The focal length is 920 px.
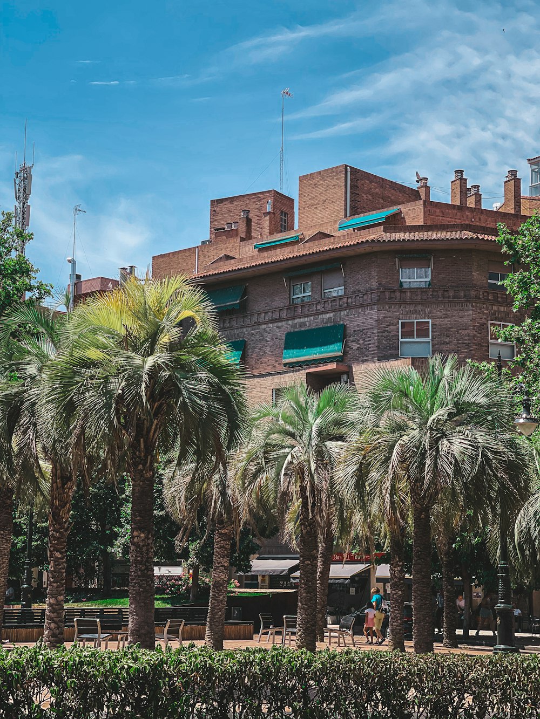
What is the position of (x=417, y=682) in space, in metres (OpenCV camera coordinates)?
(1.83, 4.02, 11.52)

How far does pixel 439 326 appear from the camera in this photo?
4478 centimetres

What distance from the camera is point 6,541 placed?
22047 millimetres

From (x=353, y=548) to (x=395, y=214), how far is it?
19.8 m

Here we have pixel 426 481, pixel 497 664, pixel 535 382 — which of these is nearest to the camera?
pixel 497 664

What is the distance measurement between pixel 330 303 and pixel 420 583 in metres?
29.4

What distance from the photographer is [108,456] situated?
1551 centimetres

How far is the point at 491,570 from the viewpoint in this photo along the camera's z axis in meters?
33.6

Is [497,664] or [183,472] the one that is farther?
[183,472]

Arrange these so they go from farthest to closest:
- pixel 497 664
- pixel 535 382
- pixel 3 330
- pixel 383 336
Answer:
pixel 383 336 > pixel 535 382 > pixel 3 330 > pixel 497 664

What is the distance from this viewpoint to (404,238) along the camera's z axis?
45781 millimetres

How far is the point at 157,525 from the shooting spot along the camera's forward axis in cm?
4038

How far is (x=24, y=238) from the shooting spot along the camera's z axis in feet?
118

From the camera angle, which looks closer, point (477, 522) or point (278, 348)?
point (477, 522)

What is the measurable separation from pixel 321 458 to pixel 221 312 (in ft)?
103

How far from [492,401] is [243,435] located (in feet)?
16.4

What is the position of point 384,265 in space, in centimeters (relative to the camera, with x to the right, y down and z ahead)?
(571, -468, 4603)

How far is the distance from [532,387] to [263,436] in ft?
39.0

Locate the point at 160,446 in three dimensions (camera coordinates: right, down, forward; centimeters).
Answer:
(-194, 154, 1641)

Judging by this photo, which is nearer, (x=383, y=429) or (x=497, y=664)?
(x=497, y=664)

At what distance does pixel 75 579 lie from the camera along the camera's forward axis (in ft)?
186

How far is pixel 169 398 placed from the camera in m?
15.0

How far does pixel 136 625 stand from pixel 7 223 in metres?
24.6
